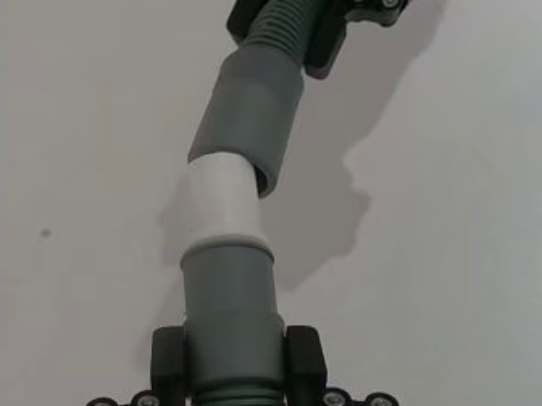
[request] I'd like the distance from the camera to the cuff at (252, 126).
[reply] The cuff at (252, 126) sits about 18.4 centimeters away.
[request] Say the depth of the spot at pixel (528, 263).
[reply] Close to 28.5 centimeters.
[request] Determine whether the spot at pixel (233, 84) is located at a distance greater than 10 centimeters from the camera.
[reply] Yes
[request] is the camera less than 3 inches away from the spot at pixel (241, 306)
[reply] No
